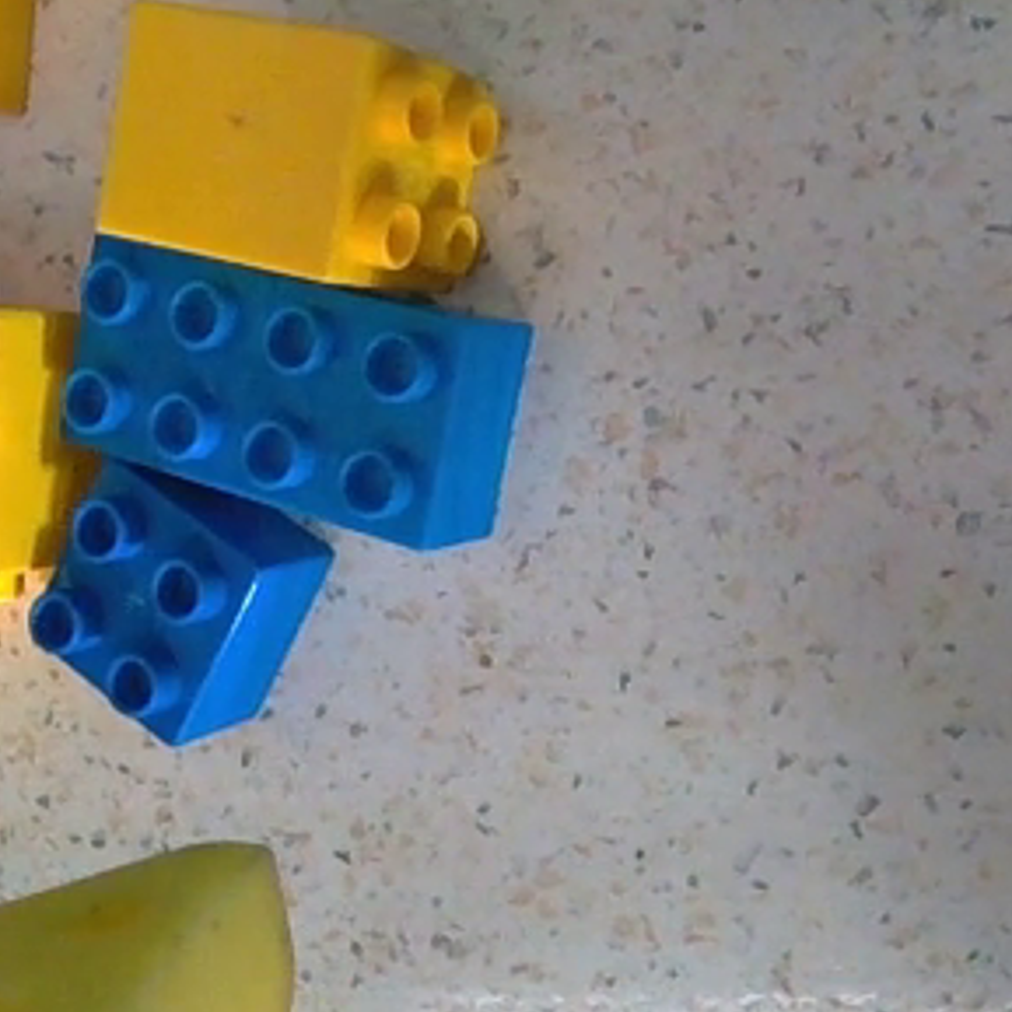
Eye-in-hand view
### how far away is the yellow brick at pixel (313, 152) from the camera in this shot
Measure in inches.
6.8 in.

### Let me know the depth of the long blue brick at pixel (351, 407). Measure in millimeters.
185 mm.

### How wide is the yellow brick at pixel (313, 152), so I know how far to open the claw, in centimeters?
3.1 cm.

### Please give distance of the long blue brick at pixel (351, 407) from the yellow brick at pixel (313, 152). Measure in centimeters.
3.5 cm.

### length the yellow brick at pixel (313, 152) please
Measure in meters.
0.048 m.

